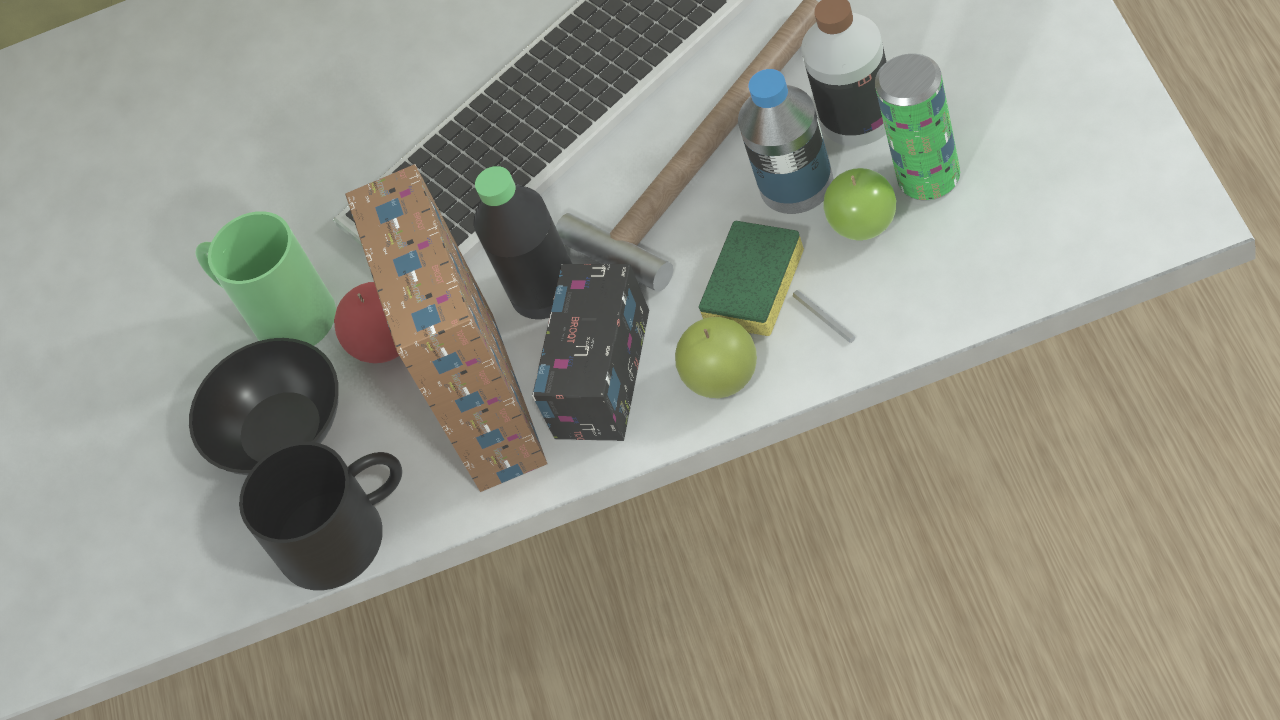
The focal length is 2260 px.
the depth at the bottle at pixel (784, 144)? Tell me briefly.
Answer: From where the picture was taken, the bottle at pixel (784, 144) is about 184 cm away.
the depth at the hammer at pixel (681, 168)? Tell me briefly.
Answer: From where the picture was taken, the hammer at pixel (681, 168) is about 194 cm away.
the depth at pixel (1278, 562)? Tell me briefly.
Answer: From where the picture was taken, pixel (1278, 562) is about 247 cm away.
the depth at the can at pixel (918, 126)? Tell me briefly.
Answer: From where the picture was taken, the can at pixel (918, 126) is about 180 cm away.
